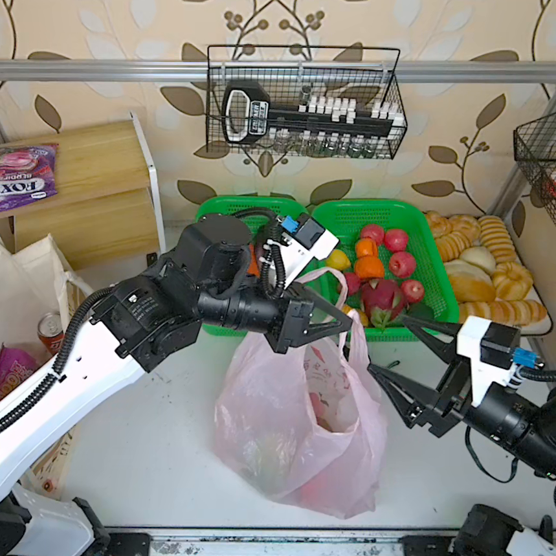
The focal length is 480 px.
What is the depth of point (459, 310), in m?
1.009
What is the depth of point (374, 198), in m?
1.205
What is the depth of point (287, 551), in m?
0.764
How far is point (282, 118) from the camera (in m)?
0.857
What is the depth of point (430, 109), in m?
1.012
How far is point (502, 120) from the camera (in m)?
1.024
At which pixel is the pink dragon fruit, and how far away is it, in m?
(382, 300), 0.964 m
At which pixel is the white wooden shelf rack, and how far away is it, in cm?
(105, 209), 103.8 cm
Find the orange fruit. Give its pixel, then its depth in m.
(367, 249), 1.114 m
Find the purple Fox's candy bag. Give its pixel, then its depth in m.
(15, 175), 0.814 m
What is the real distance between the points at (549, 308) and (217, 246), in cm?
91.9
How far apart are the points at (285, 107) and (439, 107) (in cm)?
39.1
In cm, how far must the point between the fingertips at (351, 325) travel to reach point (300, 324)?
9.5
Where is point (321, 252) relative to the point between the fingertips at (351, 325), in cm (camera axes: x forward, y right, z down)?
-4.4, -4.4, -8.4
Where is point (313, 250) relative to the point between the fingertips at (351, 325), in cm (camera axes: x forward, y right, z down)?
-4.6, -5.3, -8.7
